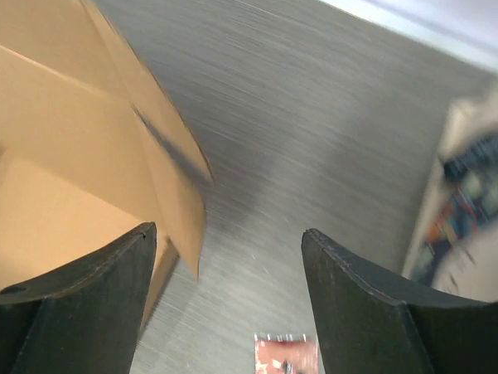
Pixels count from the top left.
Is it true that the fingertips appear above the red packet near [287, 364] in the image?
Yes.
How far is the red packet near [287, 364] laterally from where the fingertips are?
My estimate is 0.062 metres right.
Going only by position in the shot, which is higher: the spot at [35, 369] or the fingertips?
In the shot, the fingertips appear higher than the spot at [35, 369].
